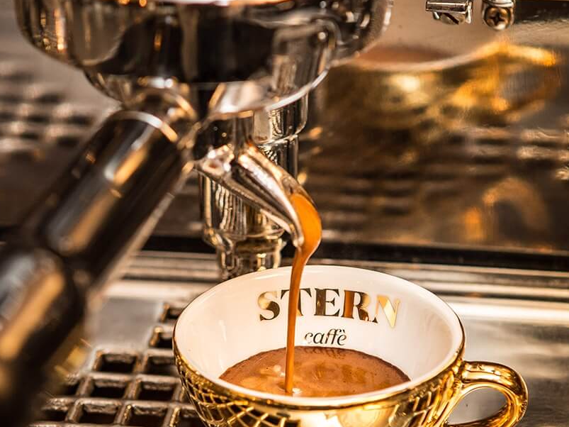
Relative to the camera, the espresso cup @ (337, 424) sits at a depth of 0.40 metres.
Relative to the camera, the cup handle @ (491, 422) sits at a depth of 0.43 metres.
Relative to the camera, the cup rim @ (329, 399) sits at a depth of 0.40 metres.
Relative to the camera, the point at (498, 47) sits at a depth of 0.48 metres.
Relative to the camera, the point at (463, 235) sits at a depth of 0.51 metres.
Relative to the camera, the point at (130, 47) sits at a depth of 0.35 metres.
